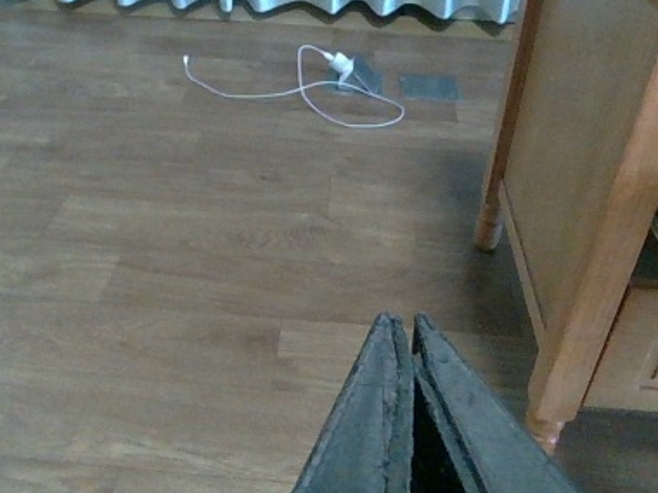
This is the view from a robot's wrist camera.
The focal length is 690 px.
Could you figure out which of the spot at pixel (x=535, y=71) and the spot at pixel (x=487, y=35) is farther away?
The spot at pixel (x=487, y=35) is farther.
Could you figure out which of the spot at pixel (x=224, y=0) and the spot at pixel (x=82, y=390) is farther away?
The spot at pixel (x=224, y=0) is farther.
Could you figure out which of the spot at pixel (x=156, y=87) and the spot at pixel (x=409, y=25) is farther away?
The spot at pixel (x=409, y=25) is farther.
